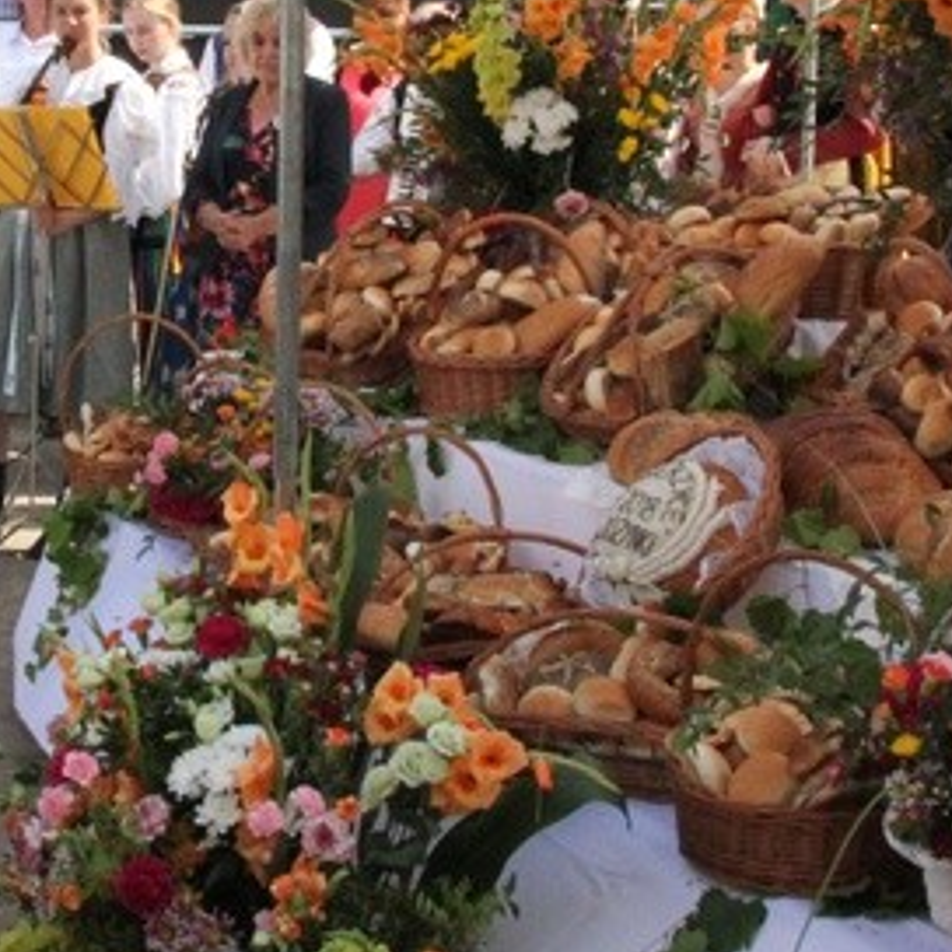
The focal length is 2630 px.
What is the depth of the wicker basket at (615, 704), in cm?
349.4
